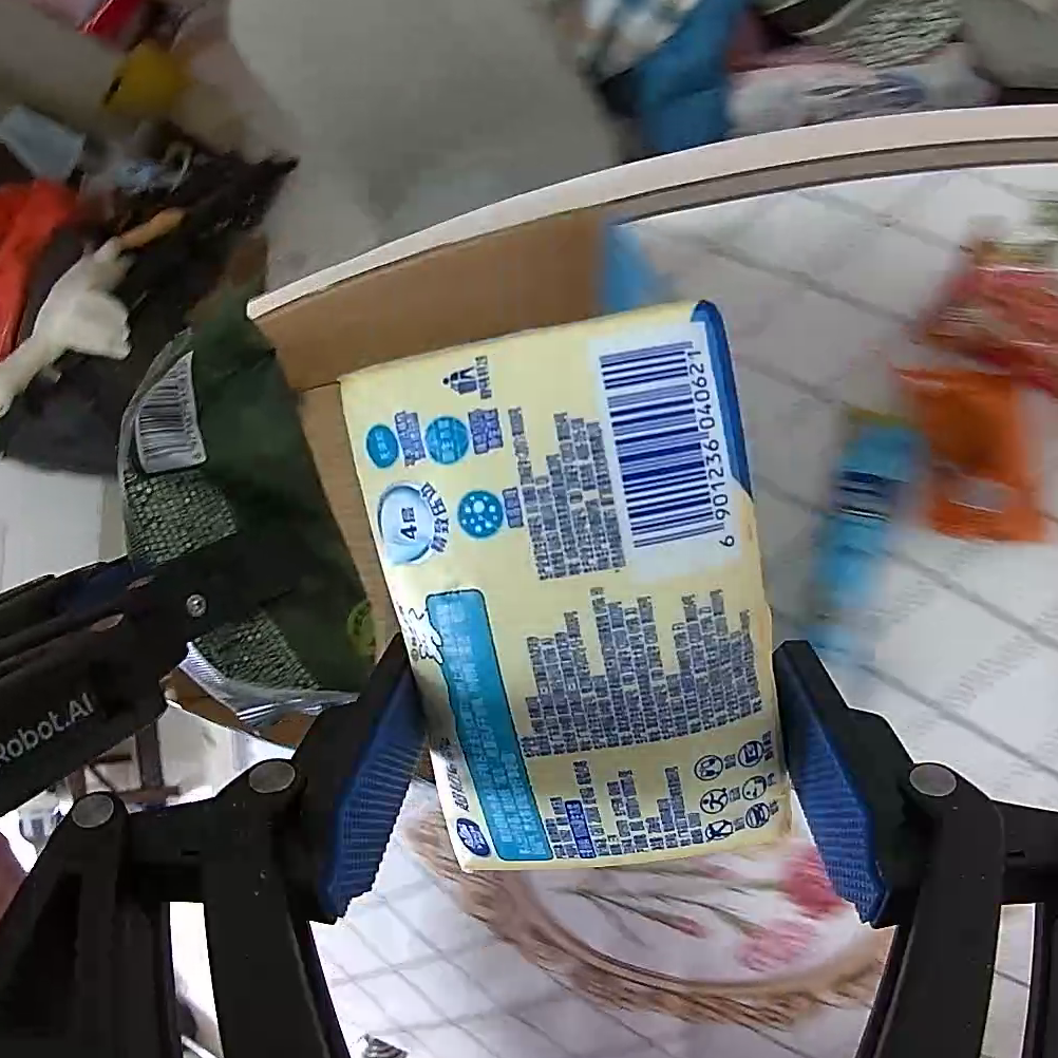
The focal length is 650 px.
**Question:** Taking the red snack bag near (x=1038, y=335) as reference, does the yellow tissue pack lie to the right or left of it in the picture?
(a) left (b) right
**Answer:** a

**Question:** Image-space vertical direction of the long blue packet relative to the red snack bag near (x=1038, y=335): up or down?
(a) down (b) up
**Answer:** a

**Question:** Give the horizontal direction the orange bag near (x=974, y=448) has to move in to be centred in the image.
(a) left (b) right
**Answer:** a

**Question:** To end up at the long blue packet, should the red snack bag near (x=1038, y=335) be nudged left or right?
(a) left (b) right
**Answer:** a

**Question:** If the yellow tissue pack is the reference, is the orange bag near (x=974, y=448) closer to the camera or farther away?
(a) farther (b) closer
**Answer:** a

